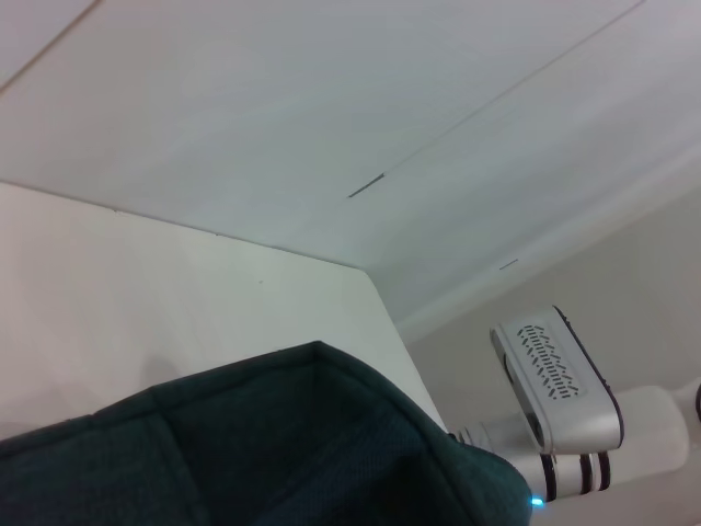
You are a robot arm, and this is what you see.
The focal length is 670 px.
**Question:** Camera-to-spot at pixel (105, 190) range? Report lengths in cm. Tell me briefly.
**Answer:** Roughly 48.5 centimetres.

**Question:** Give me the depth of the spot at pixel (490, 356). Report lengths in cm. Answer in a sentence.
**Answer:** The spot at pixel (490, 356) sits about 146.3 centimetres away.

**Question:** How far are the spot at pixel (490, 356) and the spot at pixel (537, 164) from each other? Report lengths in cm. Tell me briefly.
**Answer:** Best guess: 73.1 centimetres.

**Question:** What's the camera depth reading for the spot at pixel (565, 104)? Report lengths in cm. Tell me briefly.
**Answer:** 67.7 centimetres from the camera.

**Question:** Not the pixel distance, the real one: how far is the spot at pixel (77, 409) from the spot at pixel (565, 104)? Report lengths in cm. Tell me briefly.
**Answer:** Approximately 53.5 centimetres.

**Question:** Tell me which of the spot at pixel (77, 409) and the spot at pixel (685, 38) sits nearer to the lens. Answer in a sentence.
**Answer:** Pretty sure it's the spot at pixel (77, 409).

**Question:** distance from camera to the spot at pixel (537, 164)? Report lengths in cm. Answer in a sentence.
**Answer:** The spot at pixel (537, 164) sits about 81.2 centimetres away.

